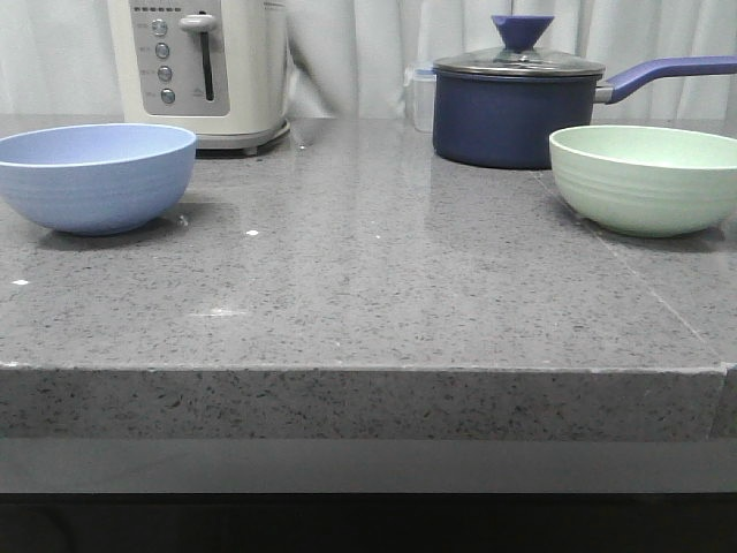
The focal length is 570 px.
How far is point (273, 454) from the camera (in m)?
0.287
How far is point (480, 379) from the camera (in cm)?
24.5
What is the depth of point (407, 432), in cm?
25.6
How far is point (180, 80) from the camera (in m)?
0.547
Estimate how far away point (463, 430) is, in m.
0.256
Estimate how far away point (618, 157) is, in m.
0.451
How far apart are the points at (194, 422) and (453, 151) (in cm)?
40.0
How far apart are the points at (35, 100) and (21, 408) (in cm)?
73.5
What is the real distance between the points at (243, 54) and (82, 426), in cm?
40.7
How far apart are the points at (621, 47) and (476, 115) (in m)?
0.401
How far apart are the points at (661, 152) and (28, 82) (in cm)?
83.0
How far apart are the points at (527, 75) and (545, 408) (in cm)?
36.1
